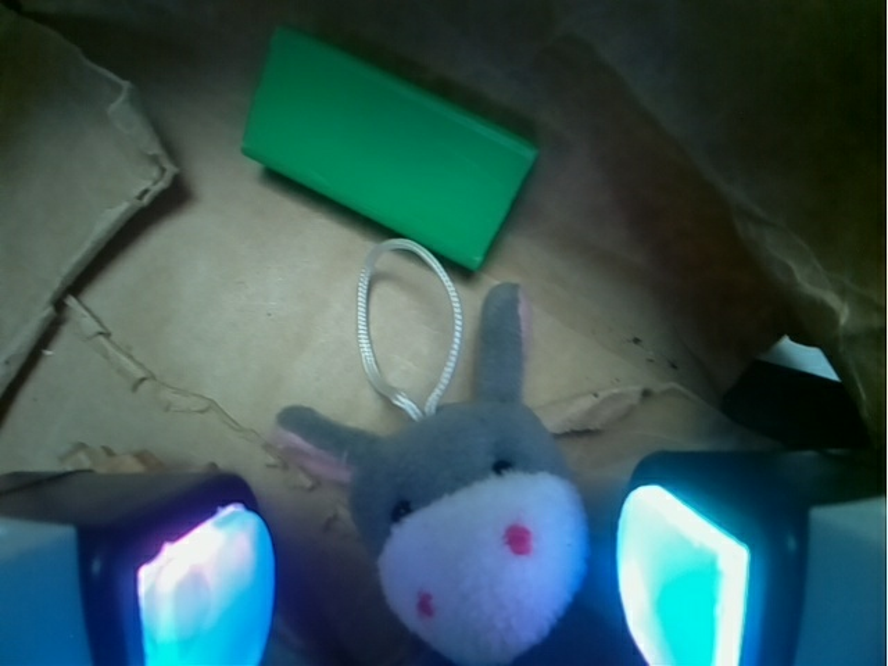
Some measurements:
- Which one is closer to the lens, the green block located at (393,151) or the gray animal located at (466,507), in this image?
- the gray animal
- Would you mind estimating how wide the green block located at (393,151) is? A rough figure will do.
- 3 centimeters
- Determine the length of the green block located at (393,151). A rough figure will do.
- 6 centimeters
